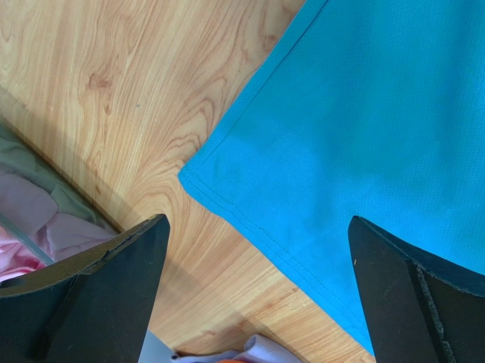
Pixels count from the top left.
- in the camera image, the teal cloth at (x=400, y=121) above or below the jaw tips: above
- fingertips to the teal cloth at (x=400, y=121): 0.084 m
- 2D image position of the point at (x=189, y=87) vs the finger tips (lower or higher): higher
